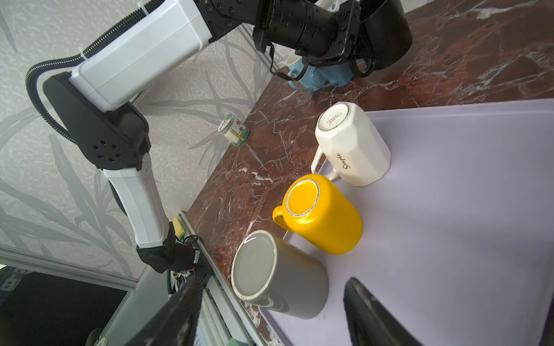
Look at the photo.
Q1. teleop check: sideways distance from claw to the base-up grey mug near (280, 279)?
A1. Approximately 0.5 inches to the right.

Q2. my fingertips and the yellow mug near (316, 213), less than 3 inches apart? Answer yes or no.
A2. No

Q3. How far must you still advance to be level with the base-up grey mug near (280, 279)?
A3. 3.1 inches from the fingertips.

